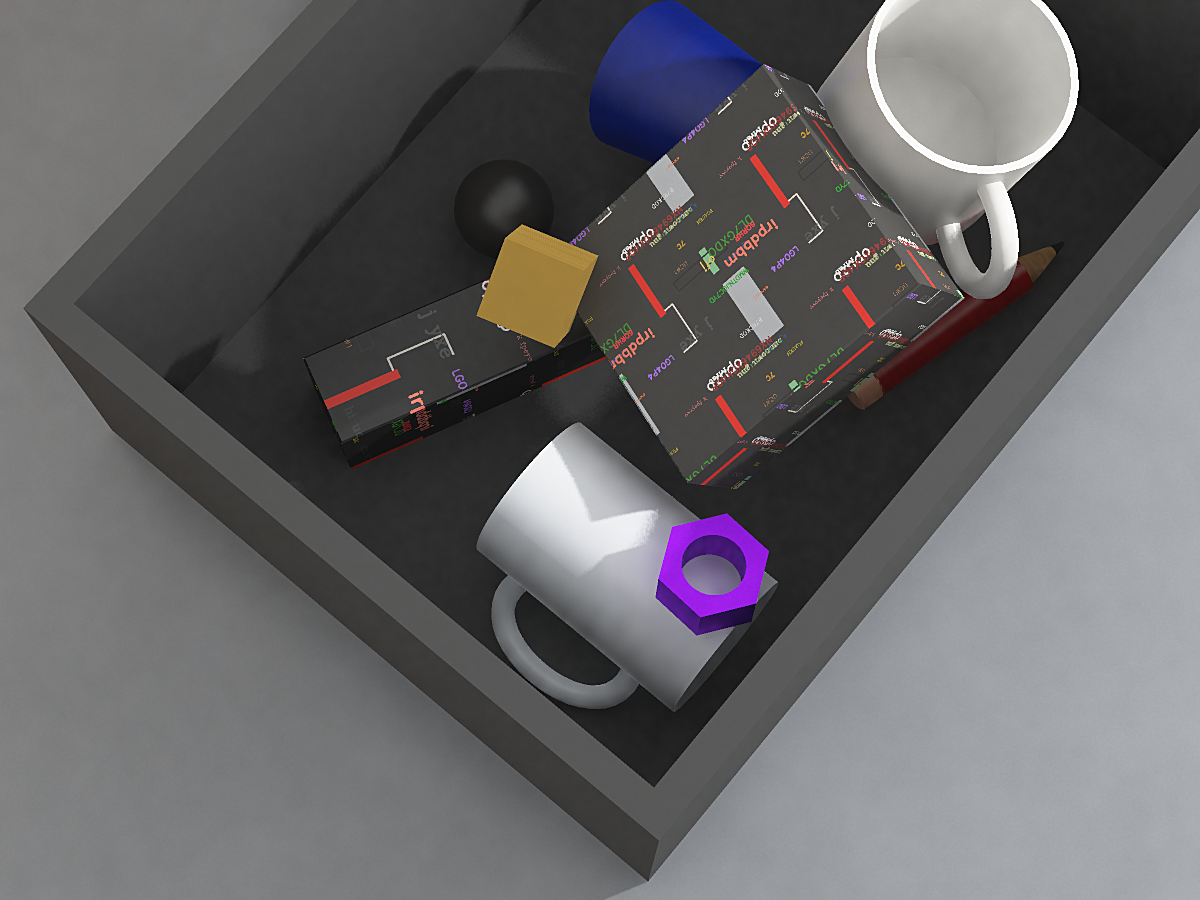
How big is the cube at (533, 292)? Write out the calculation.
Real span ≈ 4.1 cm
Edges: (517, 332), (555, 239)
Span in pixels = √((555 − 517)² + (332 − 239)²) = 100 px
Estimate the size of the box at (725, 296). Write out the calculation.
Real span ≈ 12.4 cm
Edges: (623, 382), (869, 176)
Span in pixels = √((869 − 623)² + (382 − 176)²) = 321 px
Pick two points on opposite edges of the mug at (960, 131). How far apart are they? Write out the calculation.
Real span ≈ 8.9 cm
Edges: (887, 192), (1069, 43)
Span in pixels = √((1069 − 887)² + (192 − 43)²) = 235 px
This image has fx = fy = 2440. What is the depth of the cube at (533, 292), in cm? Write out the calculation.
Depth = focal length × real span / span in pixels = 2440 × 4.1 / 100 = 100.0 cm
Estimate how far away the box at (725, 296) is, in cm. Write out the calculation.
Depth = focal length × real span / span in pixels = 2440 × 12.4 / 321 = 94.3 cm
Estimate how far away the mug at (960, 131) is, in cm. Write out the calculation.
Depth = focal length × real span / span in pixels = 2440 × 8.9 / 235 = 92.4 cm
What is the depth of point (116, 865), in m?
1.006
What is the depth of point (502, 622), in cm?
101.4
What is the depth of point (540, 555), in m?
0.967
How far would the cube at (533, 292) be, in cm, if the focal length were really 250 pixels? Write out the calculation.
Depth = focal length × real span / span in pixels = 250 × 4.1 / 100 = 10.2 cm
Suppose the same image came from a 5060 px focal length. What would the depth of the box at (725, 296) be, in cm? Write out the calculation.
Depth = focal length × real span / span in pixels = 5060 × 12.4 / 321 = 195.5 cm
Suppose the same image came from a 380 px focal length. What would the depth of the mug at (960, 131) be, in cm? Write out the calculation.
Depth = focal length × real span / span in pixels = 380 × 8.9 / 235 = 14.4 cm
